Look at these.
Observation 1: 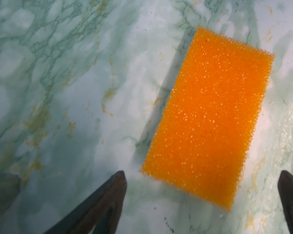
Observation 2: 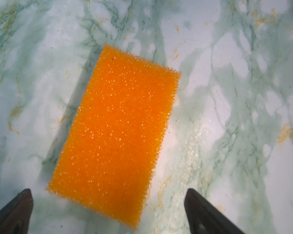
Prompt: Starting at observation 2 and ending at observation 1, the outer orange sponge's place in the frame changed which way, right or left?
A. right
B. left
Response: A

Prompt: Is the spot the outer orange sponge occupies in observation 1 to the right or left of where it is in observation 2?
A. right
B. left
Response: A

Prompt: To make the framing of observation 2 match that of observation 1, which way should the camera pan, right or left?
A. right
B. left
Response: B

